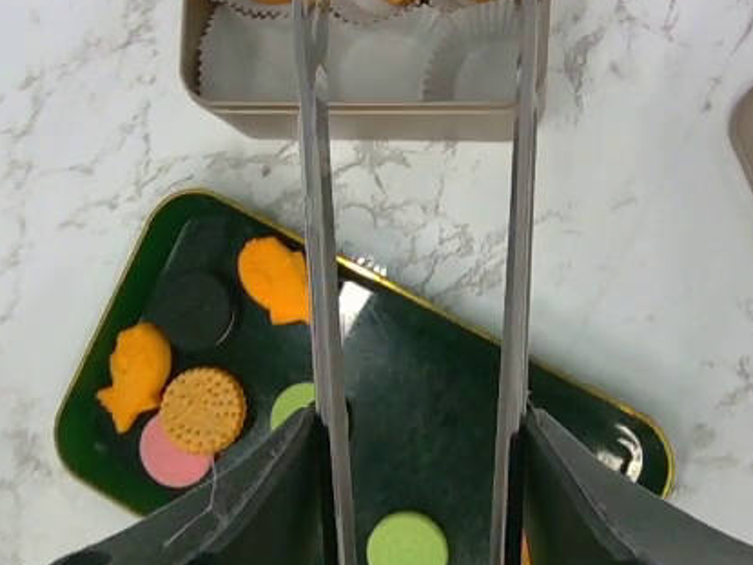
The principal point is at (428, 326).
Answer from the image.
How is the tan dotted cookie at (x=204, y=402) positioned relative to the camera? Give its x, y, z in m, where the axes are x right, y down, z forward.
[-0.125, 0.042, 0.396]

